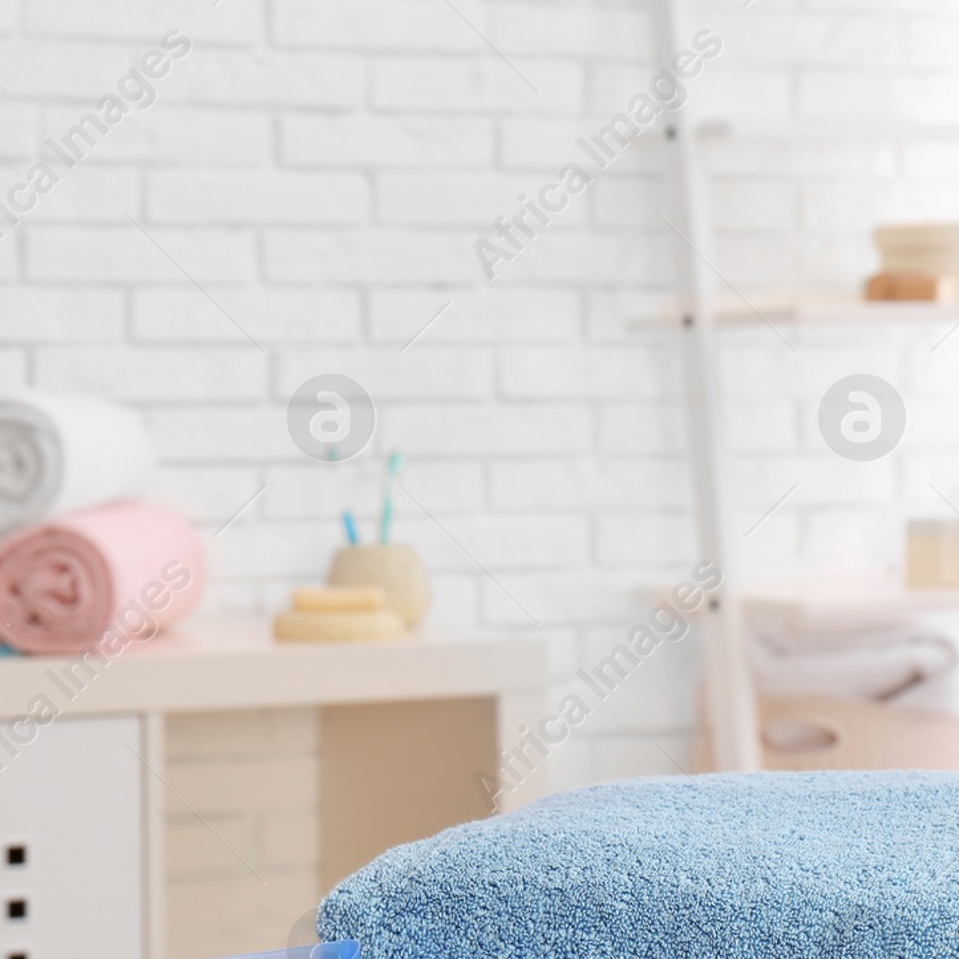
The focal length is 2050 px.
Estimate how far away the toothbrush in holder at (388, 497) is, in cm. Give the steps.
Edge pixels: (396, 451), (381, 544)
Real size: about 10.1 cm
Size in pixels = sqrt((396 - 381)^2 + (544 - 451)^2) = 94 px
Distance = focal length * real size / size in pixels = 2050 * 10.1 / 94 = 220.3 cm
